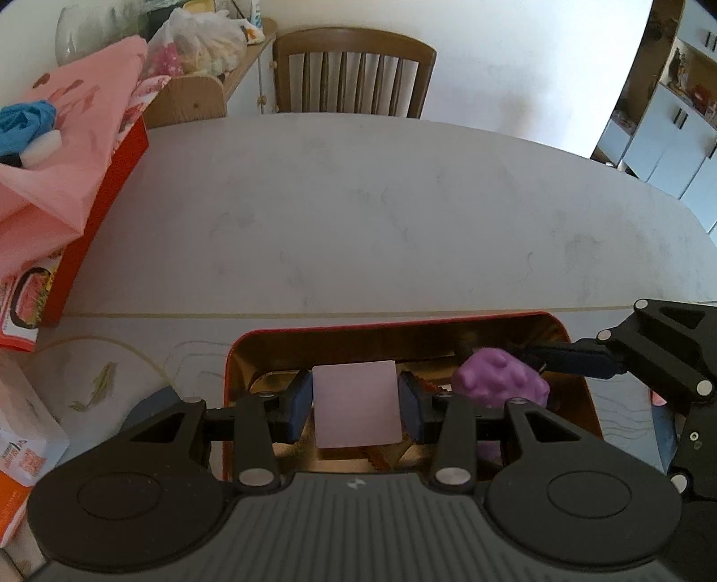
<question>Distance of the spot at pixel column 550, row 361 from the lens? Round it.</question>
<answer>Approx. 14 centimeters.</answer>
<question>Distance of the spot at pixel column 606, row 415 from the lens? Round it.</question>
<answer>Approx. 20 centimeters.</answer>
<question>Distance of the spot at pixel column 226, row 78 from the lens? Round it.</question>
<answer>Approx. 43 centimeters.</answer>
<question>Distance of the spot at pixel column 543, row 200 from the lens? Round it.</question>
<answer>Approx. 34 centimeters.</answer>
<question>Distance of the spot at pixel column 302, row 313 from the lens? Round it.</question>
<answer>Approx. 23 centimeters.</answer>
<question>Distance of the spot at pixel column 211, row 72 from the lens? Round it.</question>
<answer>Approx. 40 centimeters.</answer>
